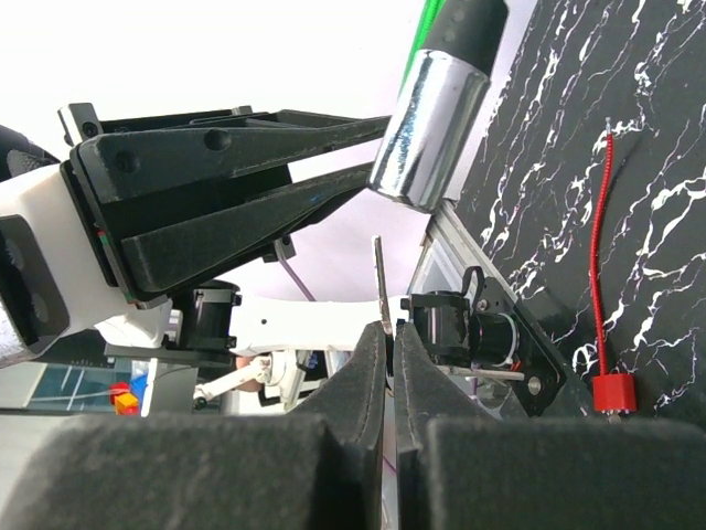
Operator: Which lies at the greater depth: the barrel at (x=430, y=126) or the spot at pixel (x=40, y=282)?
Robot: The spot at pixel (x=40, y=282).
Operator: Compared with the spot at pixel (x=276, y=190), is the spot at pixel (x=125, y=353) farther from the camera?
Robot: Yes.
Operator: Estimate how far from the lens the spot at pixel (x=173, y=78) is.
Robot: 65.6 cm.
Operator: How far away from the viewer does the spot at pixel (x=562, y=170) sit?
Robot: 52.9 cm.
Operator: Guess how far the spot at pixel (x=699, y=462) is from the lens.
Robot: 3.0 cm.
